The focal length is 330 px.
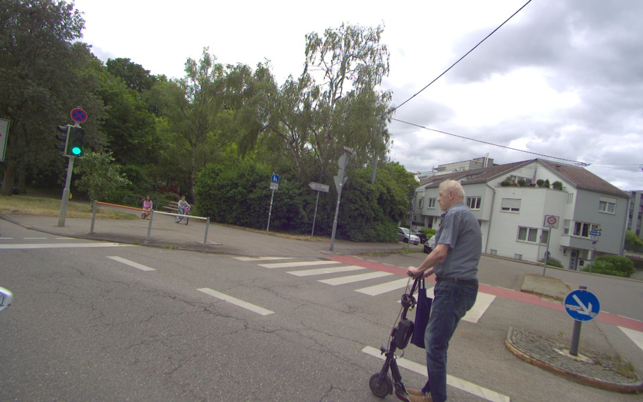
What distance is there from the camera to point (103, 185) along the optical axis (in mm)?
15678

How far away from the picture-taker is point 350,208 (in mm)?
20072

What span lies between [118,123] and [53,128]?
12485mm

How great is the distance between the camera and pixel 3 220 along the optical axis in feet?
35.4

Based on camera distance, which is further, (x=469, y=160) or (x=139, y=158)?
(x=469, y=160)

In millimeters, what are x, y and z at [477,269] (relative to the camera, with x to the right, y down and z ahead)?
(1143, 423, 2446)

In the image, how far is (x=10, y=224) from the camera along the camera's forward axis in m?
10.0

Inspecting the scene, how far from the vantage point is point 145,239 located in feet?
32.5

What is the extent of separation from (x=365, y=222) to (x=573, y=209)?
2285 centimetres

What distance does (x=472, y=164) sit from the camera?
63254mm

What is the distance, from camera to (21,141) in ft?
64.6

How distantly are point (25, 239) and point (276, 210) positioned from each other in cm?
1115

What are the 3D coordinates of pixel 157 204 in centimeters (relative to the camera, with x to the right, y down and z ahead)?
(-1400, -44, 2795)

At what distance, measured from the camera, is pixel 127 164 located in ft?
91.2

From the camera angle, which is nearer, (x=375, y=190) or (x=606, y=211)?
(x=375, y=190)

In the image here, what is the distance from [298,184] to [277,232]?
2.84 metres

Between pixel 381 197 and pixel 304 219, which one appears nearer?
pixel 304 219

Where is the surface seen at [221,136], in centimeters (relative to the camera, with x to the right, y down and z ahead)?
(-1015, -705, 3297)

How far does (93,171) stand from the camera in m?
15.5

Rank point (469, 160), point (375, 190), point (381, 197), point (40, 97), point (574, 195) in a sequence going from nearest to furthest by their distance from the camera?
1. point (40, 97)
2. point (375, 190)
3. point (381, 197)
4. point (574, 195)
5. point (469, 160)

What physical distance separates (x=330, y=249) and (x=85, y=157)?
1183 cm

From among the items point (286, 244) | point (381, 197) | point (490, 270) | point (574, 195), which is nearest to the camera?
point (490, 270)

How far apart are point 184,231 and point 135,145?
1908cm
